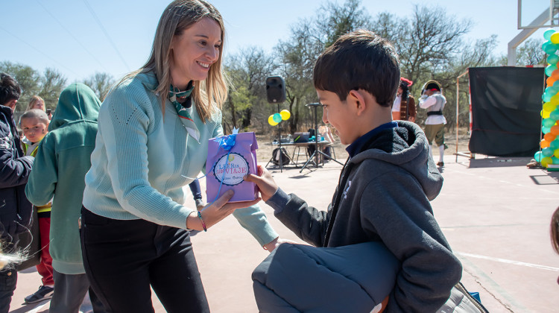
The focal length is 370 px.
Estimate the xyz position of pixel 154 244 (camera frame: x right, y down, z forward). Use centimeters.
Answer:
(-56, 39, 163)

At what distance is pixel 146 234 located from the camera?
1598 mm

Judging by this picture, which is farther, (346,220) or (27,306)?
(27,306)

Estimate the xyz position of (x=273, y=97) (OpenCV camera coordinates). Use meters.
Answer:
(-0.15, -1.63, 10.02)

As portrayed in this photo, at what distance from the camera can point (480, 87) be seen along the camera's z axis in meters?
10.1

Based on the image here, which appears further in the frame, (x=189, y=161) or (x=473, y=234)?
(x=473, y=234)

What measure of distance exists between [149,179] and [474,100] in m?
10.6

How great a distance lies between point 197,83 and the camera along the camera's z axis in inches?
74.0

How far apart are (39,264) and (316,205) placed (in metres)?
3.46

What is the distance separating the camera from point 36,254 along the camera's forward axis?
2.75 metres

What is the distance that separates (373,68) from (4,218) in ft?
8.29

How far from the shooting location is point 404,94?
6770 mm

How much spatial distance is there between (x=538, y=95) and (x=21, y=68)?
39.7m

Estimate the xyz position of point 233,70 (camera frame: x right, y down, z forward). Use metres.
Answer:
(-3.99, -7.49, 31.80)

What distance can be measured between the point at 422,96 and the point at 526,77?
9.85ft

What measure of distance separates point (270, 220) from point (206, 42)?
11.2 feet

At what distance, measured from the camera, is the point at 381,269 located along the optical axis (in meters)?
0.97

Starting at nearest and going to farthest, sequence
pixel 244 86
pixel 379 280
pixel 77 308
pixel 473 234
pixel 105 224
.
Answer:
1. pixel 379 280
2. pixel 105 224
3. pixel 77 308
4. pixel 473 234
5. pixel 244 86

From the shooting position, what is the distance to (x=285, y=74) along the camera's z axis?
28.8 m

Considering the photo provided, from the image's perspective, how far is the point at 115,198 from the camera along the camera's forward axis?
1.54m

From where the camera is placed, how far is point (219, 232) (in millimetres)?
4359

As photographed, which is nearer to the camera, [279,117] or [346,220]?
[346,220]

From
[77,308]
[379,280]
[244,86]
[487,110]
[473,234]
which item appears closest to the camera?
[379,280]
